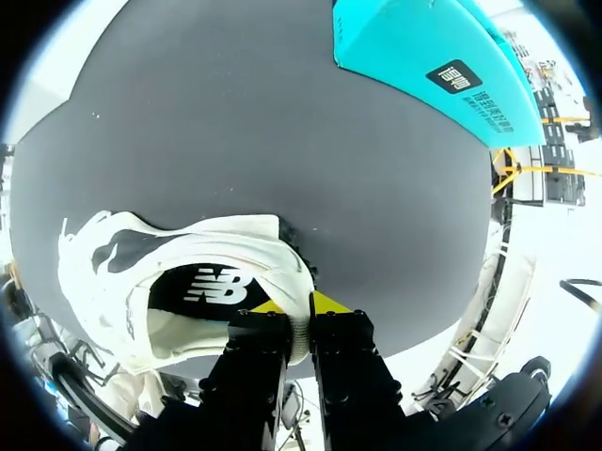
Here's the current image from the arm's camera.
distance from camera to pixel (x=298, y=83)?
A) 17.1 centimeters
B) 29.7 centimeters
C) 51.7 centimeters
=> A)
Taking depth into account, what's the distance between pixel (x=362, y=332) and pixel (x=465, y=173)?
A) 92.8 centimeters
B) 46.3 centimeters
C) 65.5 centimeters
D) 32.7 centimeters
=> D)
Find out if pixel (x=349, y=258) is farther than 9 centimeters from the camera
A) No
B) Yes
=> B)
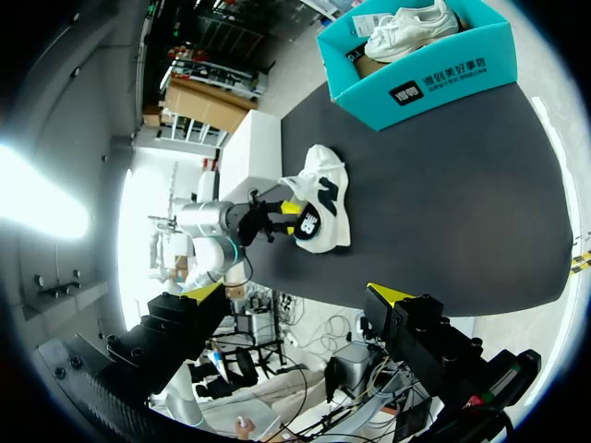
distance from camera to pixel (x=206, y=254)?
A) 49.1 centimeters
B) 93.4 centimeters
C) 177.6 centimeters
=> A)
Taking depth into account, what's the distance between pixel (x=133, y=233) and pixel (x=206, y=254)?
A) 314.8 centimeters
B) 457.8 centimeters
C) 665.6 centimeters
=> B)
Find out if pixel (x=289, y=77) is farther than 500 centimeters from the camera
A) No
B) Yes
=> A)
